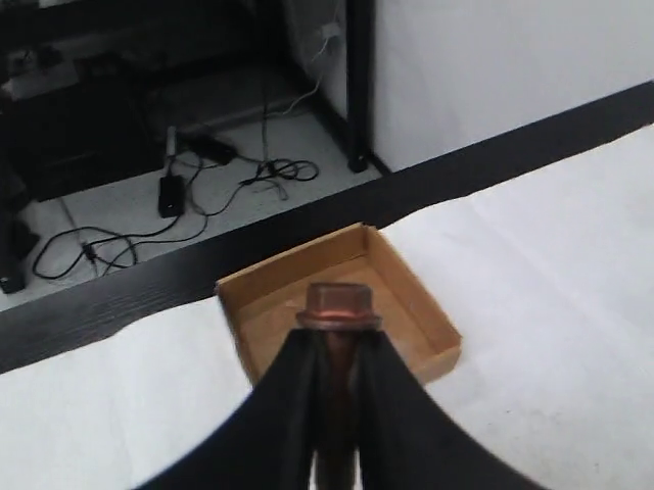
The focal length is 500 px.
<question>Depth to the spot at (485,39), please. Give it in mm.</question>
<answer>950 millimeters.</answer>
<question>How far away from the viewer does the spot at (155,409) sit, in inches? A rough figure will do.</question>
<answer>16 inches.</answer>
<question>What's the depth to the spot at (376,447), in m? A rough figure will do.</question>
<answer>0.09 meters.</answer>
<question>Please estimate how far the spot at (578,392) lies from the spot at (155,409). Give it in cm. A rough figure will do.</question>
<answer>34 centimeters.</answer>
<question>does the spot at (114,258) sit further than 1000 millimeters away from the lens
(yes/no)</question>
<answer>Yes.</answer>
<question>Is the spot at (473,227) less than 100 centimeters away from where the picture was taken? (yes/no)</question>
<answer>Yes.</answer>
